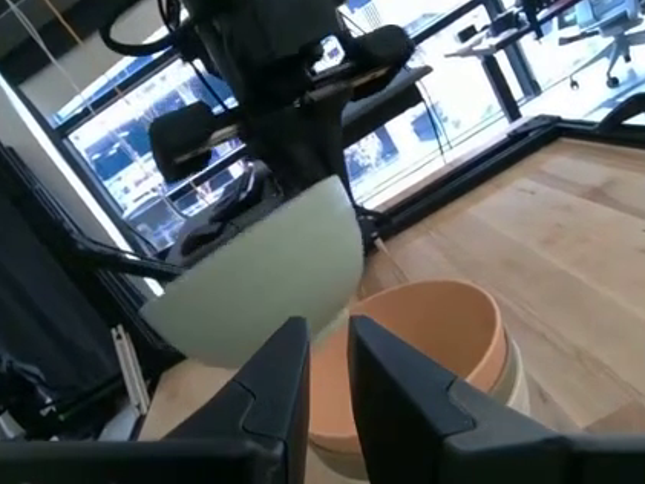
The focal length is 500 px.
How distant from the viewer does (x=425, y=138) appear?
11.114 feet

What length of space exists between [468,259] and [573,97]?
3457 mm

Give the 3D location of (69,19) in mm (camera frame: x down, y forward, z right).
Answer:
(-1533, 3299, -1740)

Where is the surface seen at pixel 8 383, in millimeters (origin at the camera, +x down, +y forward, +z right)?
(242, 799, -536)

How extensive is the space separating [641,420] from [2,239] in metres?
3.389

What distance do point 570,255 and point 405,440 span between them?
0.499m

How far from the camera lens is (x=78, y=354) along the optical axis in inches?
118.36

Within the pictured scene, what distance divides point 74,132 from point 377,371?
3.924 m

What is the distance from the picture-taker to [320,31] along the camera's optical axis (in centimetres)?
30.6

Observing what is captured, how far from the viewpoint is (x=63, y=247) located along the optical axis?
2.468ft

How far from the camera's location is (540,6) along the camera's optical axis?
2348 mm

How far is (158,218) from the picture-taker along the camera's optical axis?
3658 mm

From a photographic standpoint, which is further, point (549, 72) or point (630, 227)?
point (549, 72)

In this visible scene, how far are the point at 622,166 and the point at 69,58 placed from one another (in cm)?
367.1

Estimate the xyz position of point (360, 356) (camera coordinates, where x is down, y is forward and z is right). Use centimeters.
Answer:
(2.1, 9.1, 0.7)

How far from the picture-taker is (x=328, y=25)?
0.308 m

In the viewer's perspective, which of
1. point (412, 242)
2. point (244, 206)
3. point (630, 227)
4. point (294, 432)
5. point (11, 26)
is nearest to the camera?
point (294, 432)

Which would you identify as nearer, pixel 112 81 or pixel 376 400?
pixel 376 400

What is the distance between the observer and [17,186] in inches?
28.14

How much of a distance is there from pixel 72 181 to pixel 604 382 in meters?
3.761

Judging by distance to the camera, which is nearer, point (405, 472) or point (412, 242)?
point (405, 472)

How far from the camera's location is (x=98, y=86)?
11.241 ft

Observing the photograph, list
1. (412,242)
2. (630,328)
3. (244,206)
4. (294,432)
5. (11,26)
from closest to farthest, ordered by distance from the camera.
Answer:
1. (294,432)
2. (630,328)
3. (412,242)
4. (244,206)
5. (11,26)
